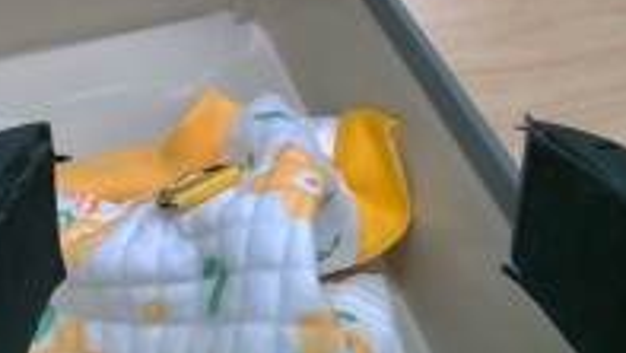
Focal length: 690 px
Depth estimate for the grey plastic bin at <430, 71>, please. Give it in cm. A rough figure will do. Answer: 22 centimeters
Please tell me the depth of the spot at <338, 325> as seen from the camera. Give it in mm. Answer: 157 millimeters
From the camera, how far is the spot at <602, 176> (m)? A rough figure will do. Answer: 0.09 meters
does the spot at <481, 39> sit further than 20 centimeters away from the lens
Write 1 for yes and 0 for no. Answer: 1
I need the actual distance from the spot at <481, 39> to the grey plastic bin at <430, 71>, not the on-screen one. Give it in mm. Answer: 155 millimeters
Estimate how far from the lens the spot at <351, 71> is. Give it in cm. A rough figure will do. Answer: 26 centimeters
